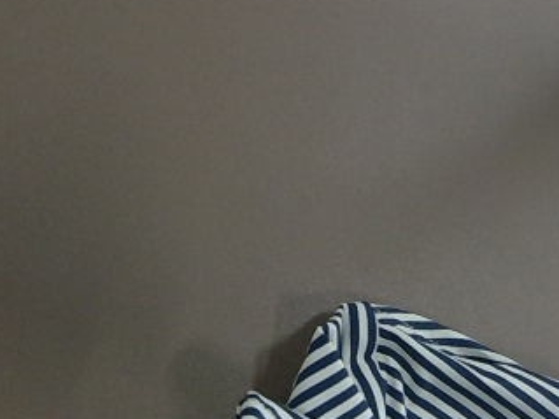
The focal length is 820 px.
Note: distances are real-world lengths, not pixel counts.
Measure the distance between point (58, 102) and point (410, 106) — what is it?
0.480ft

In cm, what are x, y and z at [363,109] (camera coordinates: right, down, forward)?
(3.4, -4.1, 33.1)

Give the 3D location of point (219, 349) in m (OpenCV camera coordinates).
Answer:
(-0.019, 0.045, 0.269)

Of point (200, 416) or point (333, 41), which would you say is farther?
point (333, 41)

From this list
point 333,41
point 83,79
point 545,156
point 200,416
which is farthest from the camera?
point 545,156

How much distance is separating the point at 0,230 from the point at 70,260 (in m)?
0.022

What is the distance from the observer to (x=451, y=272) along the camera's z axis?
32.2 centimetres

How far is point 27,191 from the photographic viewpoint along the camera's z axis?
0.260m

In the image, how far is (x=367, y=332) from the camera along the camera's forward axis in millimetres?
284

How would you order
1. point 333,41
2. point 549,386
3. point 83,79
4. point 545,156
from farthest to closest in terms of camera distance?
point 545,156, point 333,41, point 549,386, point 83,79

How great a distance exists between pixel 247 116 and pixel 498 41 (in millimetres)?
147

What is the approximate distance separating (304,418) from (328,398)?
1.6 centimetres

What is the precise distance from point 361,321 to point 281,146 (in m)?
0.073

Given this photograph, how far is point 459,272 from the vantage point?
1.062 ft

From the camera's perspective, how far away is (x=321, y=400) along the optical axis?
267mm

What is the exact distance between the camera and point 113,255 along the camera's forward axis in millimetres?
265

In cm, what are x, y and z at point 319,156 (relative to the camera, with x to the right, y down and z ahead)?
(1.6, -2.0, 31.3)

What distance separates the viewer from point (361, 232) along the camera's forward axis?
30.9 cm

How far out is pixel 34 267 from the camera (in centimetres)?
25.3

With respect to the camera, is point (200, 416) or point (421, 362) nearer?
point (200, 416)

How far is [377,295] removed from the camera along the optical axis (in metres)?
0.303

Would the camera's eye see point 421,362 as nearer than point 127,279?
No

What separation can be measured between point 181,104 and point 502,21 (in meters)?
0.180
